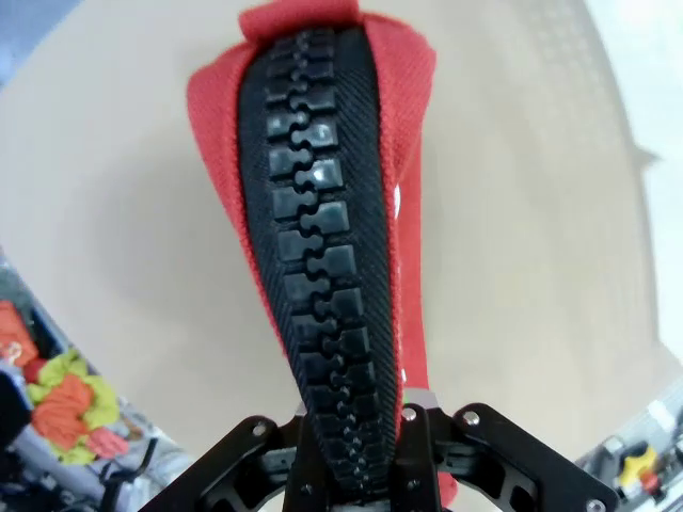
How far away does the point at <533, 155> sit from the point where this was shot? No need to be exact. About 21 centimetres
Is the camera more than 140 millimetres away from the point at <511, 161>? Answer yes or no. Yes
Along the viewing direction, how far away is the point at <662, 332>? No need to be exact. About 28 centimetres
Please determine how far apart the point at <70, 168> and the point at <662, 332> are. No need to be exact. About 50 centimetres
